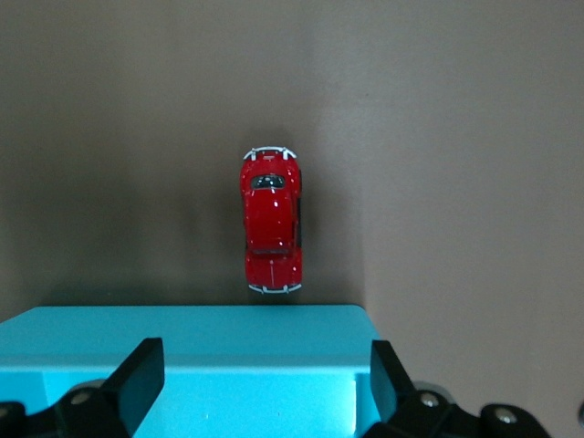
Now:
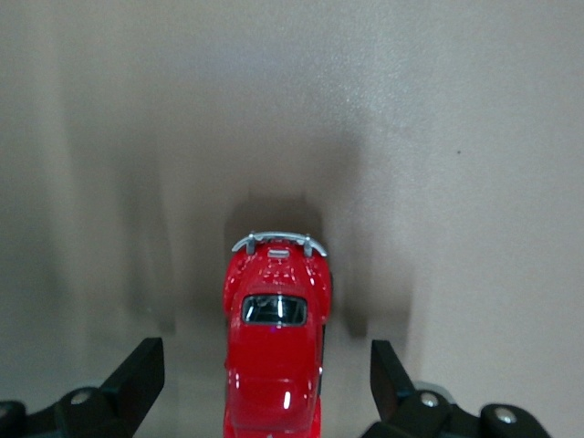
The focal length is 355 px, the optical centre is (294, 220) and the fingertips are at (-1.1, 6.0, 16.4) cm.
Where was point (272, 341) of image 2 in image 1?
[268, 197]
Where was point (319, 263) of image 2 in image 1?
[292, 161]
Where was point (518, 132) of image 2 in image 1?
[403, 85]
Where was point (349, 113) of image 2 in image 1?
[303, 77]
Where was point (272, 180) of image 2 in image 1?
[263, 118]
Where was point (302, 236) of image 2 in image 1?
[281, 148]
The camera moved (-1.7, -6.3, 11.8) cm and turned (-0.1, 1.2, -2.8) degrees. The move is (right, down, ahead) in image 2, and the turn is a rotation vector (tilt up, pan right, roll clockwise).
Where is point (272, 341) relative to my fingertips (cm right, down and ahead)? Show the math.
Same point in image 1: (268, 197)
Lens distortion: small
Corrected for the turn = (268, 197) rotated by (0.1, -1.2, 2.8) degrees = (262, 195)
Shift in y = 195 - 341 = -146 px
Pixels from centre = 195 - 220 = -25 px
Depth = (focal length · move down - pixels from centre · move ahead) / shift = (355 · (-6.3) - (-25) · 11.8) / (-146) = (-2236.5 - (-295)) / (-146) = -1941.5 / (-146) = 13.3 cm
Right of the camera = (x - centre x) · depth / focal length = (272 - 294) · 13.3 / 355 = -0.8 cm
Down from the camera = (y - centre y) · depth / focal length = (341 - 220) · 13.3 / 355 = 4.5 cm
Offset = (right, down, depth) - fingertips = (-0.8, 4.5, 13.3) - (-1.1, 6.0, 16.4) = (0.3, -1.5, -3.1) cm
If I closed now, would that point be between the fingertips? maybe
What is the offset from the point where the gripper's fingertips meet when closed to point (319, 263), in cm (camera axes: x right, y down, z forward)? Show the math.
Same point in image 1: (292, 161)
Lens distortion: small
Corrected for the turn = (292, 161) rotated by (0.1, -1.2, 2.8) degrees = (287, 160)
Shift in y = 160 - 263 = -103 px
Pixels from centre = 160 - 220 = -60 px
Depth = (focal length · move down - pixels from centre · move ahead) / shift = (355 · (-6.3) - (-60) · 11.8) / (-103) = (-2236.5 - (-708)) / (-103) = -1528.5 / (-103) = 14.8 cm
Right of the camera = (x - centre x) · depth / focal length = (319 - 294) · 14.8 / 355 = 1.0 cm
Down from the camera = (y - centre y) · depth / focal length = (263 - 220) · 14.8 / 355 = 1.8 cm
Offset = (right, down, depth) - fingertips = (1.0, 1.8, 14.8) - (-1.1, 6.0, 16.4) = (2.1, -4.2, -1.6) cm
If I closed now, would that point be between the fingertips? no
